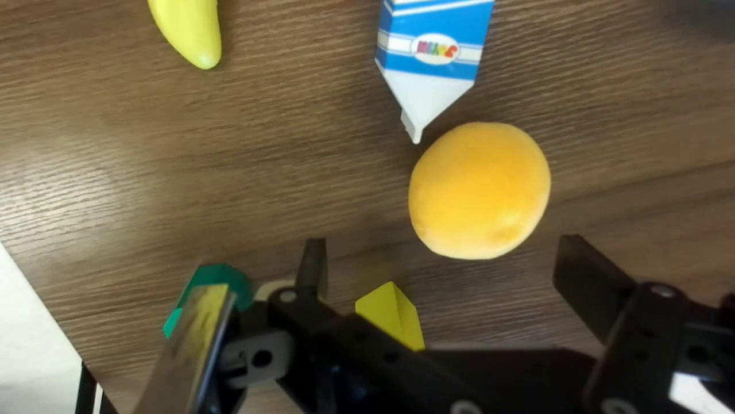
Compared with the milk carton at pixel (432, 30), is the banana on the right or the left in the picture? Left
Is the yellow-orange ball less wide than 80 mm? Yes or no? Yes
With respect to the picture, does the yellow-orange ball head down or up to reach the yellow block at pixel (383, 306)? Down
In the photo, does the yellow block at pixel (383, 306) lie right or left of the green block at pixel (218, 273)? Right
